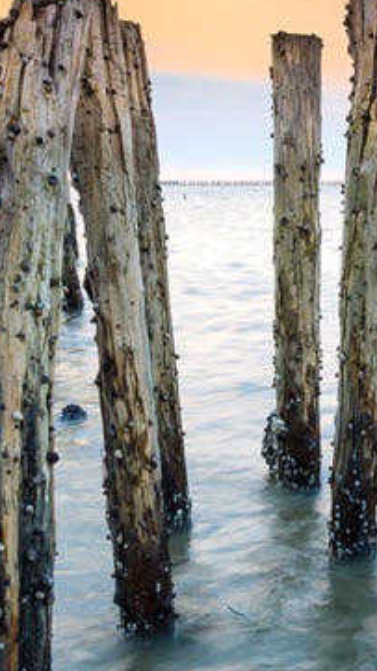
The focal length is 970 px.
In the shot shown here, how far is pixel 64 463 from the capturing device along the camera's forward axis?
8.99 metres

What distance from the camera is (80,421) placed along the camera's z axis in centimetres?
1040

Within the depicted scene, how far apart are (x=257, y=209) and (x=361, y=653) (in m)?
73.6

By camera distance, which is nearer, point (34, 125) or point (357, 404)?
point (34, 125)

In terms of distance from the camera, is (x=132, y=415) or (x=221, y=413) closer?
(x=132, y=415)

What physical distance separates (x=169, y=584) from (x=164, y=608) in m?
0.13

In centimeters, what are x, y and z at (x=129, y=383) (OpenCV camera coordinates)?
(-30, 25, 504)

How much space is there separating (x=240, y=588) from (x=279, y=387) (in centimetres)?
171

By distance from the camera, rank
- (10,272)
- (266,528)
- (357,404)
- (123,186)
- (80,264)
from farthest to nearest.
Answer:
(80,264) > (266,528) > (357,404) > (123,186) > (10,272)

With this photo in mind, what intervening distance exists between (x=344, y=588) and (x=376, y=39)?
129 inches

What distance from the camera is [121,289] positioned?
4953mm

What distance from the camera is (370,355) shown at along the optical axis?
5824 mm

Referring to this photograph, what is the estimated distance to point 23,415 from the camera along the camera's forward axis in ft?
12.2

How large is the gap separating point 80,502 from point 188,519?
3.89ft

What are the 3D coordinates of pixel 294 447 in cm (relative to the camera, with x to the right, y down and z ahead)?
(83, 87, 755)

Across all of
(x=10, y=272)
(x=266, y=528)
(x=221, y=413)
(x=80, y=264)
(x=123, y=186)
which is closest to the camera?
(x=10, y=272)

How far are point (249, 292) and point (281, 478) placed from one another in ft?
44.4

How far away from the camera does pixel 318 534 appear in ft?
22.2

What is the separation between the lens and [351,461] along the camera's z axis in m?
6.00

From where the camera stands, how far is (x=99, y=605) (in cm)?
593

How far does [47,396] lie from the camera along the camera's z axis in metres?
3.81

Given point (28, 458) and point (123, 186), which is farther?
point (123, 186)

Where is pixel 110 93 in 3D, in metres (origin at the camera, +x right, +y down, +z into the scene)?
(-0.38, -1.18, 4.79)
